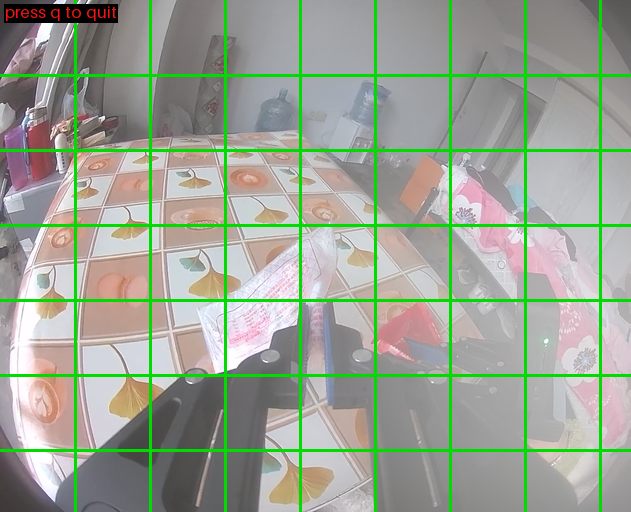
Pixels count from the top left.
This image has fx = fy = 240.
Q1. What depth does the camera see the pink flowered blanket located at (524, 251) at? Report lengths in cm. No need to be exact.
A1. approximately 74 cm

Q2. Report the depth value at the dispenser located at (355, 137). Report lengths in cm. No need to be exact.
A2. approximately 189 cm

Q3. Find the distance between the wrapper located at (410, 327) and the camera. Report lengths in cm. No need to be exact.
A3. approximately 24 cm

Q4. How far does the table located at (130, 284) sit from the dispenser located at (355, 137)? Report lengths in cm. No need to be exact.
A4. approximately 204 cm

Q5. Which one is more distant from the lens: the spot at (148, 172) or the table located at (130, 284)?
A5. the spot at (148, 172)

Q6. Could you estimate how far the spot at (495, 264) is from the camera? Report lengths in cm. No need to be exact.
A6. approximately 90 cm

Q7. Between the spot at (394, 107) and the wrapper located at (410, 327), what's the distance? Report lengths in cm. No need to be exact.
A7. approximately 241 cm

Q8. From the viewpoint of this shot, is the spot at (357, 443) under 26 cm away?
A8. yes

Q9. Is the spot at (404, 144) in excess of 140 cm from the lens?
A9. yes

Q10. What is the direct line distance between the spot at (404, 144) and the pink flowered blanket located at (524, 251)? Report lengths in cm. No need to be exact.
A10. approximately 205 cm

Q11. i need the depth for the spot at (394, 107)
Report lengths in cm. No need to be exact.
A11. approximately 201 cm

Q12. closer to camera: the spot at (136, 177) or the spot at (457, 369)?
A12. the spot at (457, 369)

